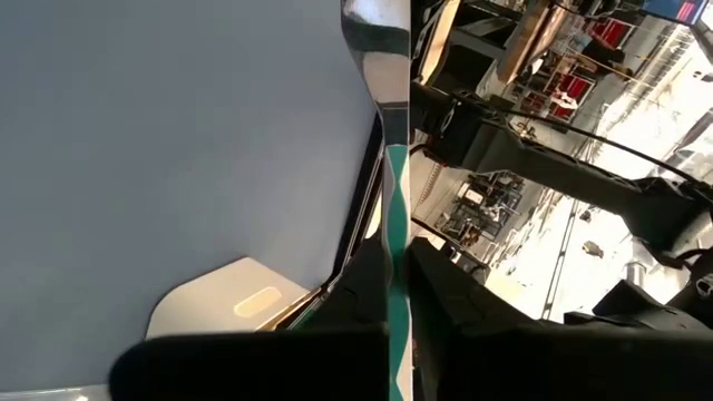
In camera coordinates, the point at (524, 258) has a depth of 414.2 cm.
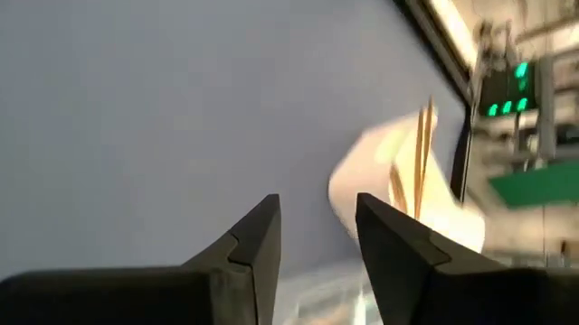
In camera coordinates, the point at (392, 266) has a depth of 7.5 cm.
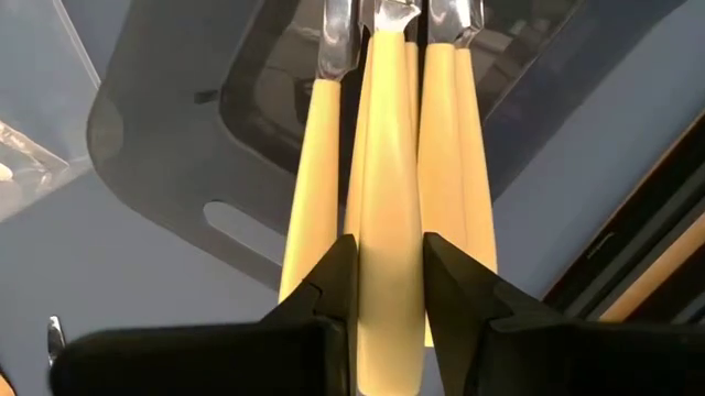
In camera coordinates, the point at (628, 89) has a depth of 16.9 cm.
